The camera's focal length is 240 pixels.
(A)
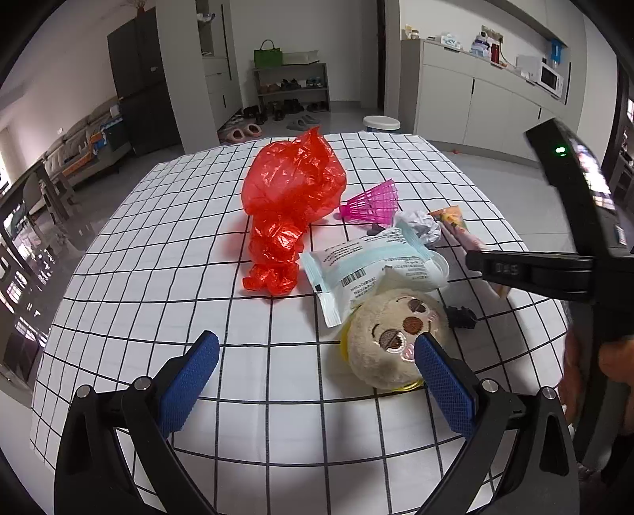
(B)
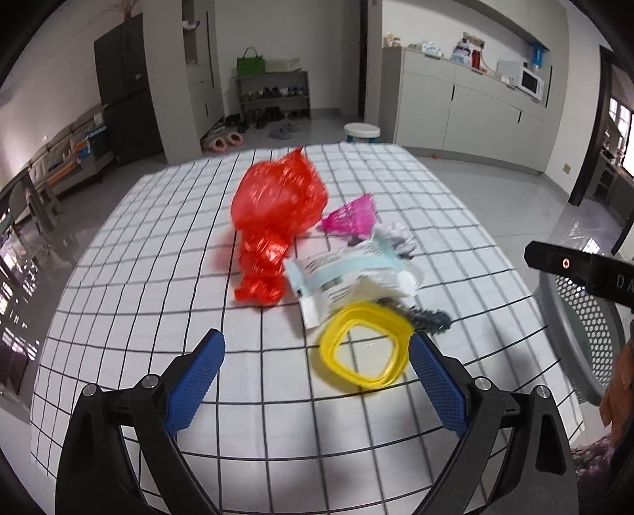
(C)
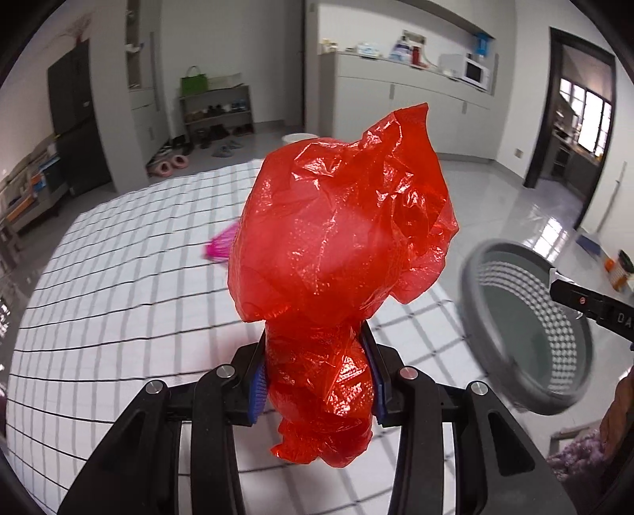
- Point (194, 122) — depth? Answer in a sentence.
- The distance between the lens and point (194, 122) is 207.9 centimetres.
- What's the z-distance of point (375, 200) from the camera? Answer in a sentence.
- The distance between the lens and point (375, 200) is 6.4 centimetres.
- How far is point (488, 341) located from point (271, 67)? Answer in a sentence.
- The Euclidean distance from point (488, 341) to point (271, 67) measures 310.1 centimetres.
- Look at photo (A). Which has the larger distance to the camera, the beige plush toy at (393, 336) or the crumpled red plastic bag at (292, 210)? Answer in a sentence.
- Ranking the beige plush toy at (393, 336) and the crumpled red plastic bag at (292, 210) by depth, the farther comes out as the crumpled red plastic bag.
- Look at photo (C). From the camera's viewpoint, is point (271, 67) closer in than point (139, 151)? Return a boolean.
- false
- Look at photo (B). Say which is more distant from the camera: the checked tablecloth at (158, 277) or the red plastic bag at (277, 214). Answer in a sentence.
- Depth comparison of the checked tablecloth at (158, 277) and the red plastic bag at (277, 214): the farther is the checked tablecloth.
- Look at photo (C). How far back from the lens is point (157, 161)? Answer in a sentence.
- Relative to the camera, point (157, 161) sits at a depth of 170.9 centimetres.
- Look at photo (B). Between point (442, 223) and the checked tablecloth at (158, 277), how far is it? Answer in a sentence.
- As the crow flies, the checked tablecloth at (158, 277) to point (442, 223) is 39.1 centimetres.
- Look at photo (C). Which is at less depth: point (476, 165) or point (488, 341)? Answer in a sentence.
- From the camera's viewpoint, the closer of point (476, 165) and point (488, 341) is point (488, 341).
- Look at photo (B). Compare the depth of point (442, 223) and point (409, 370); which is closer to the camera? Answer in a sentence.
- Of the two, point (442, 223) and point (409, 370), the one nearest the camera is point (409, 370).
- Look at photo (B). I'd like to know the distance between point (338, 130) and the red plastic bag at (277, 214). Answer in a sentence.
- Between point (338, 130) and the red plastic bag at (277, 214), the distance is 221.6 centimetres.
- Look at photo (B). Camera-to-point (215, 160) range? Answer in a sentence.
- The distance from the camera to point (215, 160) is 49.5 centimetres.
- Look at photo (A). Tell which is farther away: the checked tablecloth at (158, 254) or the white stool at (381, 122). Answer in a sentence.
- Comparing the white stool at (381, 122) and the checked tablecloth at (158, 254), the more distant object is the white stool.
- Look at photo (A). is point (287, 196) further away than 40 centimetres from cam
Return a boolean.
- false
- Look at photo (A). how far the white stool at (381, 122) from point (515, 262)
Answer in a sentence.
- As the crow flies, the white stool at (381, 122) to point (515, 262) is 157.9 centimetres.
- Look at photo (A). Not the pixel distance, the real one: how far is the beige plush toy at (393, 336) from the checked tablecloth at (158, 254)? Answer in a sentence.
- distance from the beige plush toy at (393, 336) to the checked tablecloth at (158, 254) is roughly 28.5 centimetres
